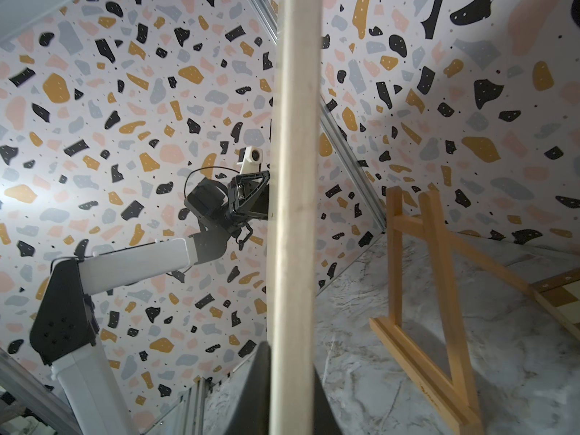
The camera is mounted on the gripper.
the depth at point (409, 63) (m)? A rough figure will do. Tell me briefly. 0.44 metres, roughly.
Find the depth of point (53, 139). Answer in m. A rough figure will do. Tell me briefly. Somewhere near 0.58 metres.
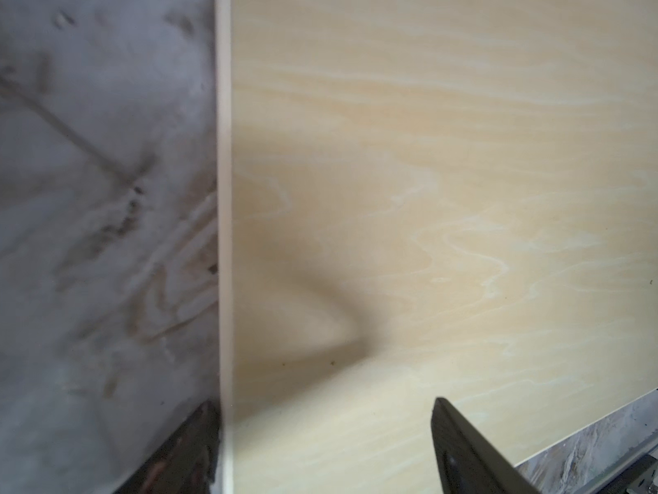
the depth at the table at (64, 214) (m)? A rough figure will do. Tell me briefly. 0.07 metres, roughly.
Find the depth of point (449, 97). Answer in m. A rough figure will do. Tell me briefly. Somewhere near 0.11 metres.
